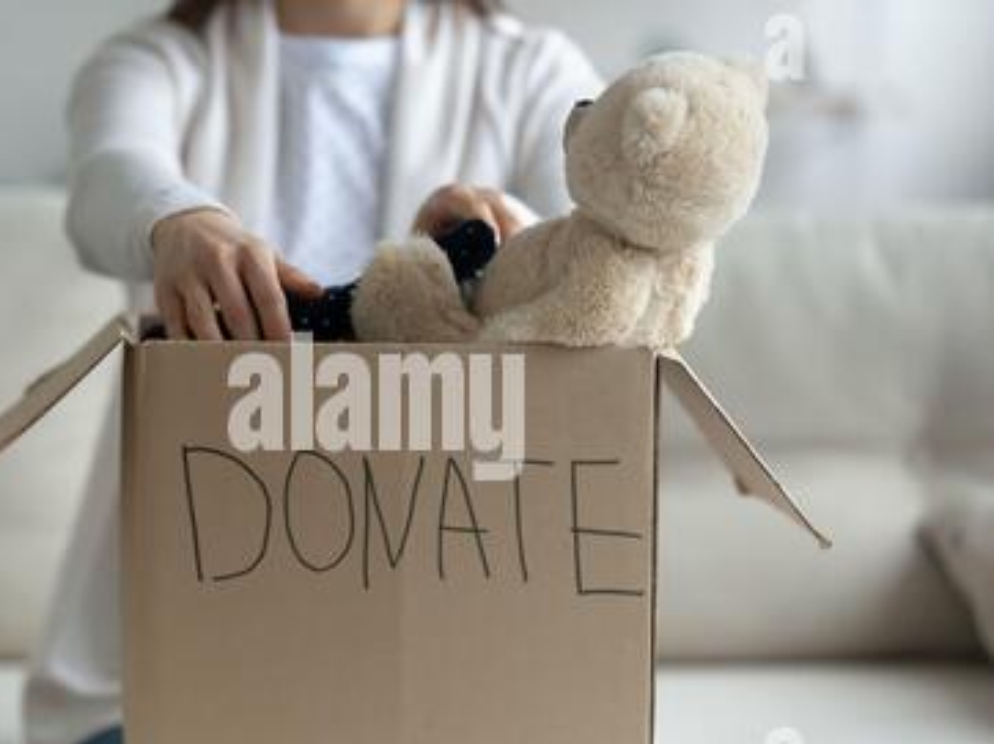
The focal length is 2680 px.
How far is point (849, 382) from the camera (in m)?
2.991
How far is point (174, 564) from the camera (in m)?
1.579
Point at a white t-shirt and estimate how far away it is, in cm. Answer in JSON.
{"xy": [333, 152], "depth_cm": 233.0}
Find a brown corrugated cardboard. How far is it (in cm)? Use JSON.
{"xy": [391, 594], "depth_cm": 157.3}
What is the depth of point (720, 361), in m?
2.998
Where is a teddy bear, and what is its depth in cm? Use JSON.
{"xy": [610, 229], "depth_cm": 159.9}
